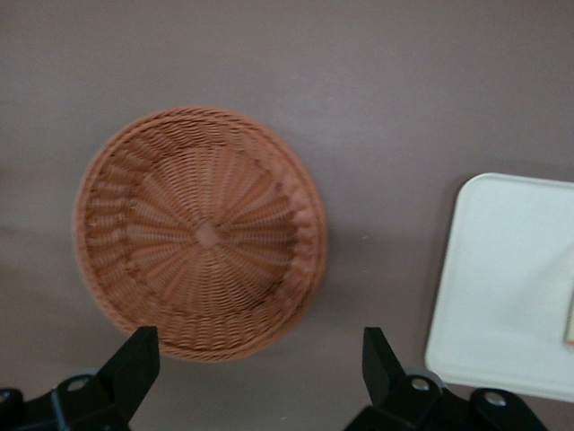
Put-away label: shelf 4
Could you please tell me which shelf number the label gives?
The label gives shelf 4.
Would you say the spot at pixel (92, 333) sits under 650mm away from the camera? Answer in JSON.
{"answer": true}
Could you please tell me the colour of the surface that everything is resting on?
Grey
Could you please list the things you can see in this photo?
Woven basket, white tray, black gripper fingers
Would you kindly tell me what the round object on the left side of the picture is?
A woven basket
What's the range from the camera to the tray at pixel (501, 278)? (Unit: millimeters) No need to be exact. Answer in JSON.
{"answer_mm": 425}
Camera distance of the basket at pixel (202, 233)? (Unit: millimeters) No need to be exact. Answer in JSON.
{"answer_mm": 436}
